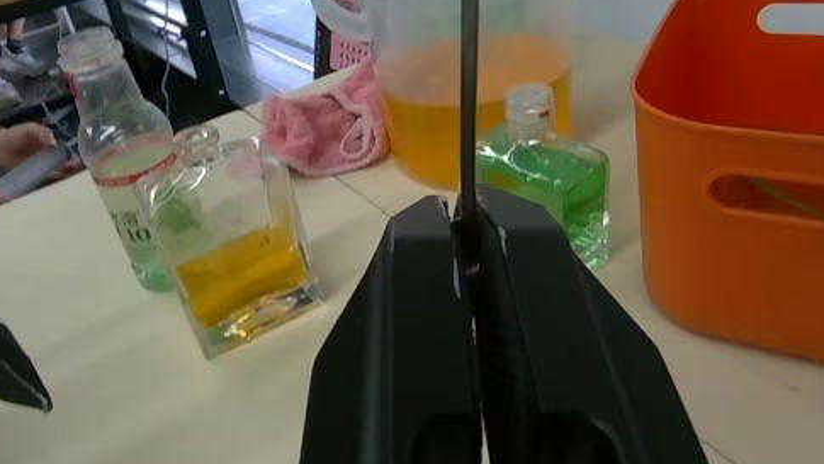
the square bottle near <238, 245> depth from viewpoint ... 42.4 cm.
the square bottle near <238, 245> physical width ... 8.7 cm.
